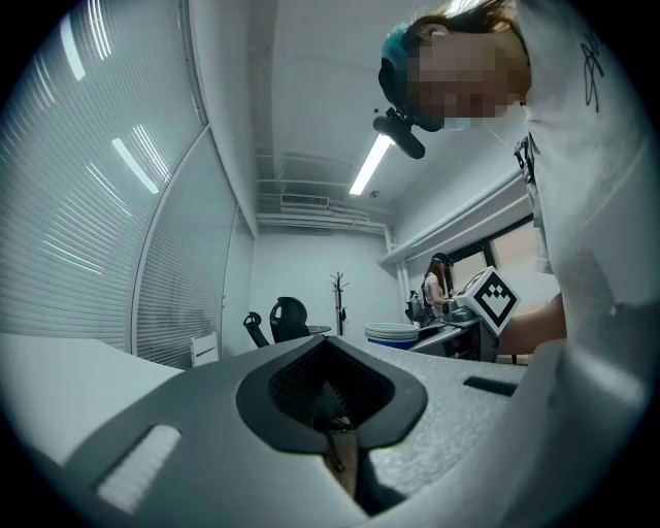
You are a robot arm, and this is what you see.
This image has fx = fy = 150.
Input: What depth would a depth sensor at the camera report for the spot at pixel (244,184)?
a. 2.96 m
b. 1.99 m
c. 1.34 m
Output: b
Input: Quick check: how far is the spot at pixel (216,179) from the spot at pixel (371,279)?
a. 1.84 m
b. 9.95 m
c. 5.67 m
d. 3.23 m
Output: d
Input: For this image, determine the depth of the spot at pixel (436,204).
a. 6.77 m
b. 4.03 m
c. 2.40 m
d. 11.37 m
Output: c
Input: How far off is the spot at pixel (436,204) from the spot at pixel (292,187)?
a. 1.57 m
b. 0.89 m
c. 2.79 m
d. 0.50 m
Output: c
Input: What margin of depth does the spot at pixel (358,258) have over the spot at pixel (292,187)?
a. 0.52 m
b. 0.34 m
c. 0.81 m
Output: a
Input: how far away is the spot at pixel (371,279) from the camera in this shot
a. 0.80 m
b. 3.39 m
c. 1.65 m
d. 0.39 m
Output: b
